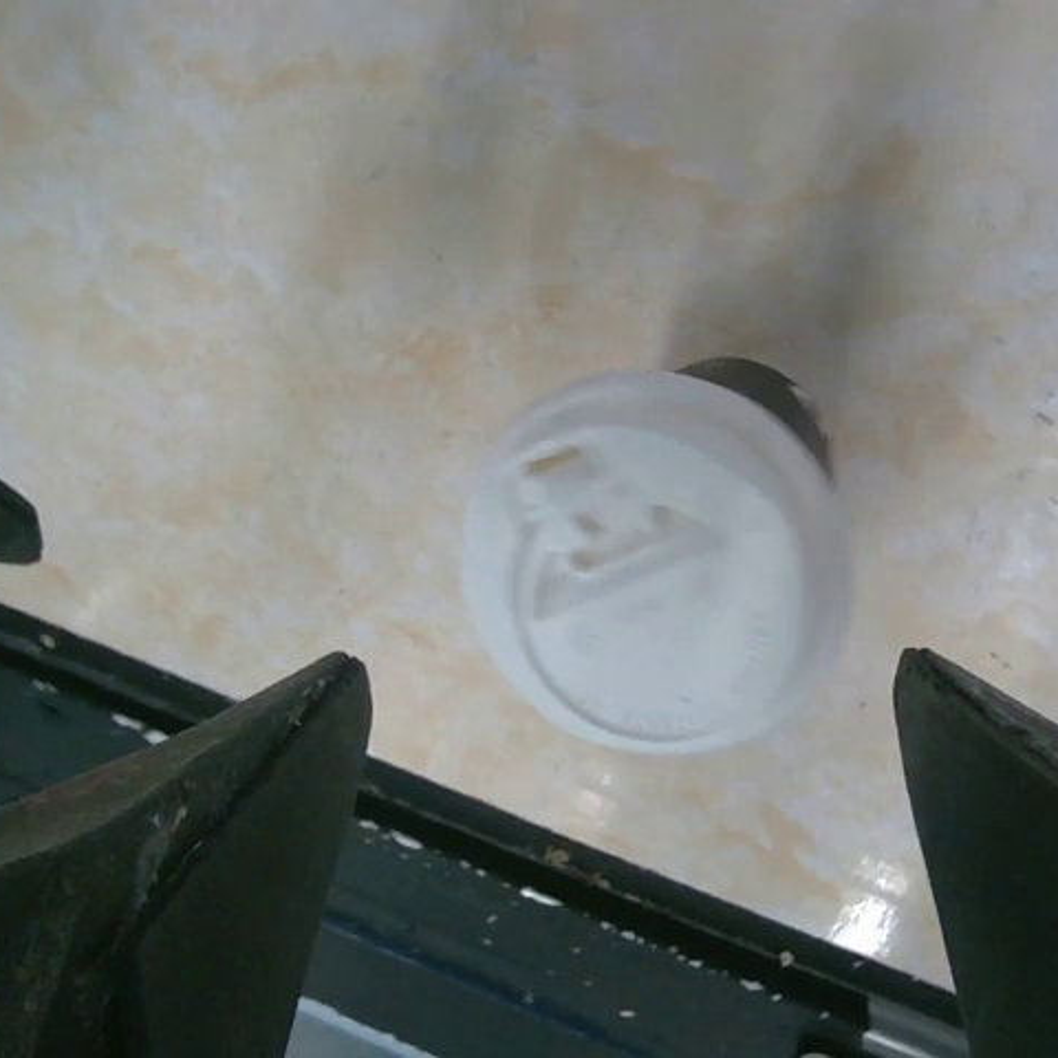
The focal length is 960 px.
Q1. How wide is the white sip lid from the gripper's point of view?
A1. 8.5 cm

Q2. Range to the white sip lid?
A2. 20.1 cm

